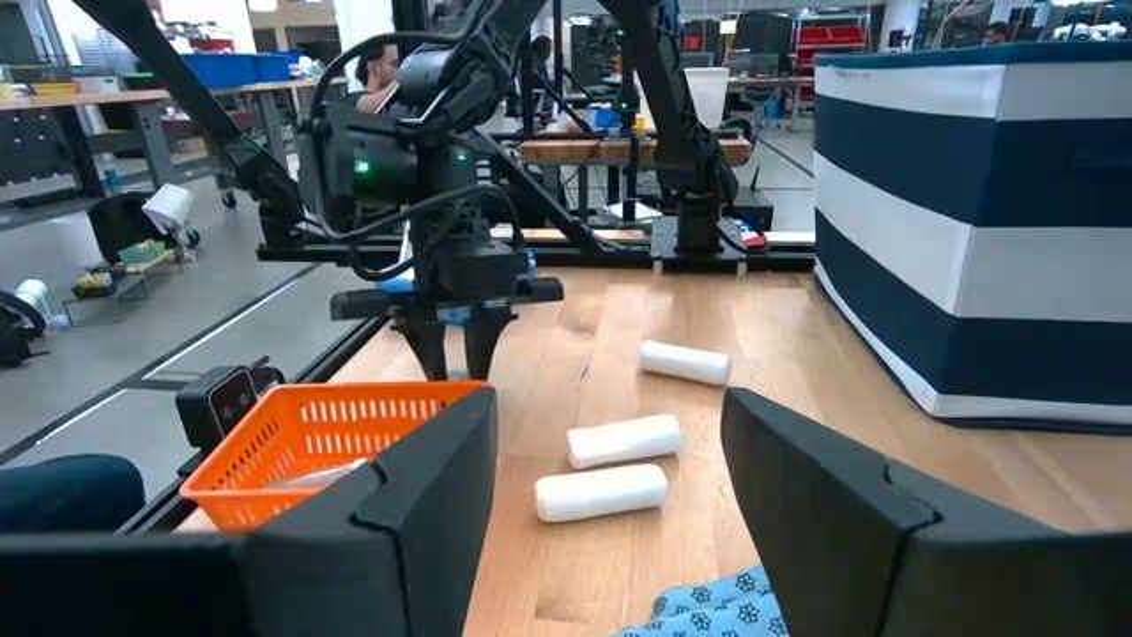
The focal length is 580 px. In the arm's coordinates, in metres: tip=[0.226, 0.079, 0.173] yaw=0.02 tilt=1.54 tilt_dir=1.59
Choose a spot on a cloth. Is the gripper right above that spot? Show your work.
Cloth: at (729, 607)
Going straight down, the gripper lands: below the image
Gap right in the image ≈ 0.056 m
Gap up in the image ≈ 0.087 m
Image right, in the arm's axes = (cos(yaw), sin(yaw)) = (cos(0.02), sin(0.02)) = (1.000, 0.020)
Image up, in the arm's axes = (-sin(yaw), cos(yaw)) = (-0.020, 1.000)
Move = gap right × image right + gap up × image up = 0.056 × (1.000, 0.020) + 0.087 × (-0.020, 1.000) = (0.054, 0.088) m
Target = tip + move = (0.226, 0.079) + (0.054, 0.088) = (0.280, 0.167) m
Length of the move = √(0.054² + 0.088²) = 0.103 m
Lined up (within 0.02 m)? 0.103 ≥ 0.02, so no
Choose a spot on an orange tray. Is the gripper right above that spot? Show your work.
Orange tray: at (312, 427)
Going straight down, the gripper lands: below the image
Gap right in the image ≈ -0.187 m
Gap up in the image ≈ 0.236 m
Image right, in the arm's axes = (cos(yaw), sin(yaw)) = (cos(0.02), sin(0.02)) = (1.000, 0.020)
Image up, in the arm's axes = (-sin(yaw), cos(yaw)) = (-0.020, 1.000)
Move = gap right × image right + gap up × image up = -0.187 × (1.000, 0.020) + 0.236 × (-0.020, 1.000) = (-0.192, 0.232) m
Target = tip + move = (0.226, 0.079) + (-0.192, 0.232) = (0.034, 0.311) m
Length of the move = √((-0.192)² + 0.232²) = 0.301 m
Lined up (within 0.02 m)? 0.301 ≥ 0.02, so no
